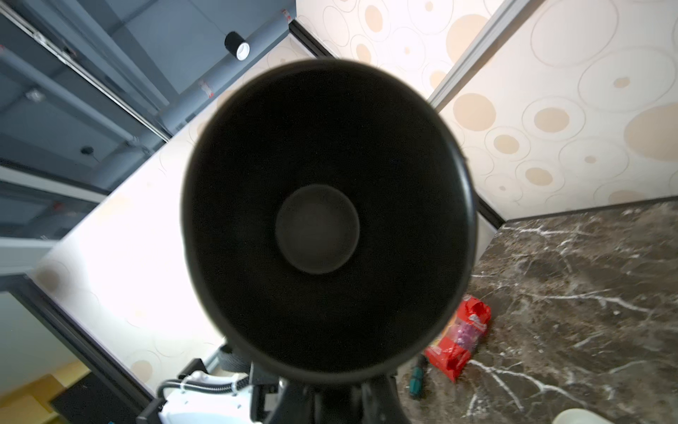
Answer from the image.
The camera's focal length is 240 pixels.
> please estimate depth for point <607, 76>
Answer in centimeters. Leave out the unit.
38.7
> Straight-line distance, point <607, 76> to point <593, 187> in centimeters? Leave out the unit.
23.9
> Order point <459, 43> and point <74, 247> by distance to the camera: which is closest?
point <459, 43>
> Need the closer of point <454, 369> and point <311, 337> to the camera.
point <311, 337>
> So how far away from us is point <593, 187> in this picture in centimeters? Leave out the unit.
52.2
